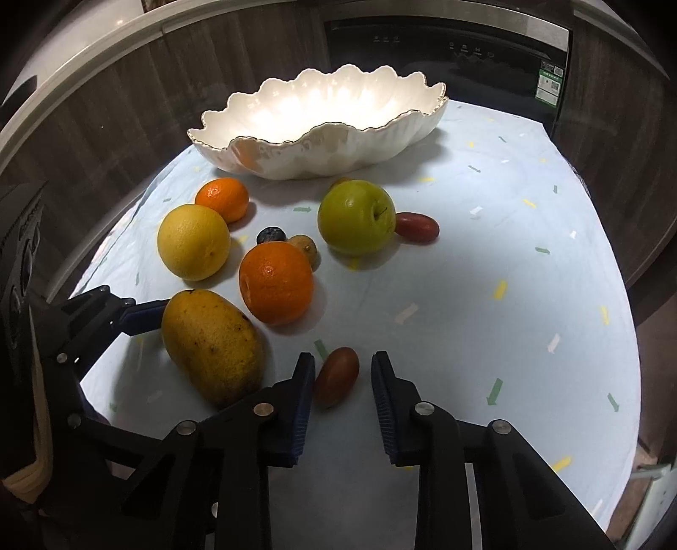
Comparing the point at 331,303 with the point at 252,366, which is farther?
the point at 331,303

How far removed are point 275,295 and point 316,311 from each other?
0.03 metres

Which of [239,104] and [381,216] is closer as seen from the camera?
[381,216]

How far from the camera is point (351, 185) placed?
0.466ft

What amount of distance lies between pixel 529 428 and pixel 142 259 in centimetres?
32.3

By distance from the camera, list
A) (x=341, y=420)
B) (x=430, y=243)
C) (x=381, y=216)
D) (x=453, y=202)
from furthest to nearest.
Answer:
1. (x=453, y=202)
2. (x=430, y=243)
3. (x=381, y=216)
4. (x=341, y=420)

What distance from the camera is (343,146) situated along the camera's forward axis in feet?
0.53

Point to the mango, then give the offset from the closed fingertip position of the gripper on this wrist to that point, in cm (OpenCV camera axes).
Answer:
(212, 342), offset (-6.3, -1.2, -1.8)

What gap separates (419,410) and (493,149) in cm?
29.9

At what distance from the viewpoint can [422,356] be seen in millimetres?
127

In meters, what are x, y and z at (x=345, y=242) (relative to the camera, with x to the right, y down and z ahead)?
(0.002, -0.028, 0.146)

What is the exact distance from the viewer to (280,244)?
0.13m

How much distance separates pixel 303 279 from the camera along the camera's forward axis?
12.8cm

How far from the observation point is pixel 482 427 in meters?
0.07

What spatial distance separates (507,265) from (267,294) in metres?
0.15

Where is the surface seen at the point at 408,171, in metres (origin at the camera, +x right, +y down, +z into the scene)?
(0.061, -0.110, 0.217)

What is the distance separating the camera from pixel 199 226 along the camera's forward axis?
0.14 meters

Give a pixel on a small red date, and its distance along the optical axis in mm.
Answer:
(335,376), 114 mm

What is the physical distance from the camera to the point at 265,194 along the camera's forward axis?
223 millimetres
